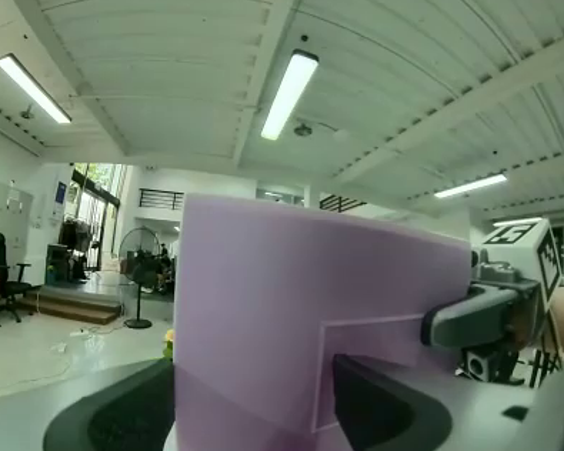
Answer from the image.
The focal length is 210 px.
Input: Let me know the depth of the point at 397,174. (in metres) Answer in JSON.
Output: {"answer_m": 3.78}
Input: What's the depth to the point at 333,163? (in metres) Answer in JSON.
Output: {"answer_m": 3.73}
Input: How far does the point at 104,99 lie from the point of view of this shot? (in metres) Answer in JSON.
Output: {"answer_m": 1.99}
